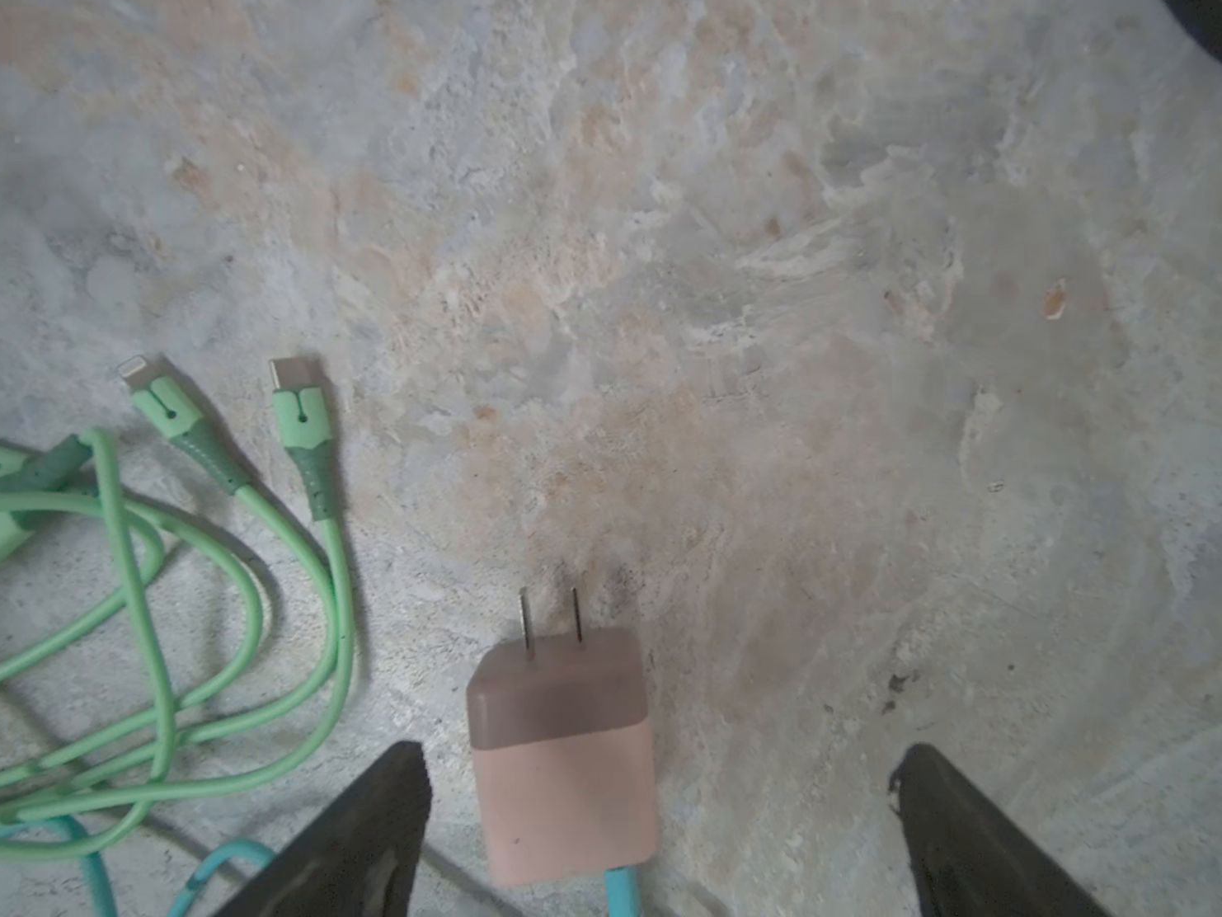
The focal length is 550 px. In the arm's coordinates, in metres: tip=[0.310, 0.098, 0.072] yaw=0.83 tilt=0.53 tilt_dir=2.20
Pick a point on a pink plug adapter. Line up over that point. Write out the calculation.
Pink plug adapter: pixel (557, 698)
Going straight down, the gripper lands at: (640, 690)
Offset right in the image ≈ -0.020 m
Offset up in the image ≈ -0.001 m
Image right, in the arm's axes = (cos(yaw), sin(yaw)) = (cos(0.83), sin(0.83)) = (0.675, 0.738)
Image up, in the arm's axes = (-sin(yaw), cos(yaw)) = (-0.738, 0.675)
Move = offset right × image right + offset up × image up = -0.020 × (0.675, 0.738) + (-0.001) × (-0.738, 0.675) = (-0.013, -0.015) m
Target = tip + move = (0.310, 0.098) + (-0.013, -0.015) = (0.297, 0.083) m
Distance to move = √((-0.013)² + (-0.015)²) = 0.01985 m
Lined up to begin with (within 0.02 m)? 0.01985 < 0.02, so yes
